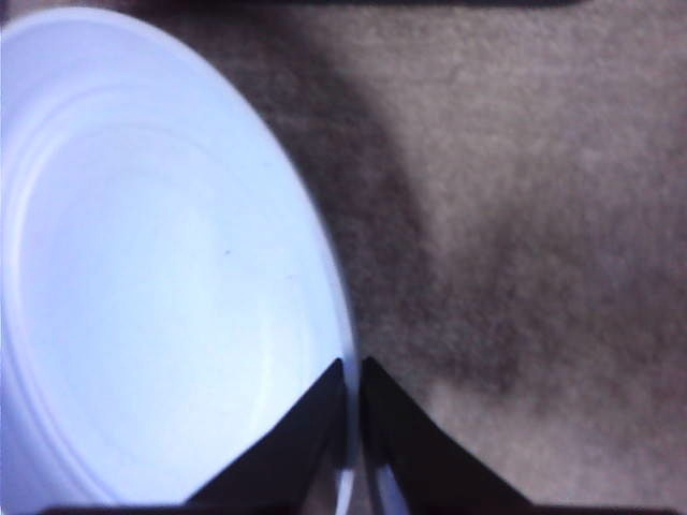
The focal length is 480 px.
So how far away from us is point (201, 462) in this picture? 153 mm
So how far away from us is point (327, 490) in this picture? 82 mm
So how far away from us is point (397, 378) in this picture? 132 mm
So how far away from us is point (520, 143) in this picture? 110 mm
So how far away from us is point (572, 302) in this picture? 108 mm
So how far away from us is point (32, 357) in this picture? 181 mm
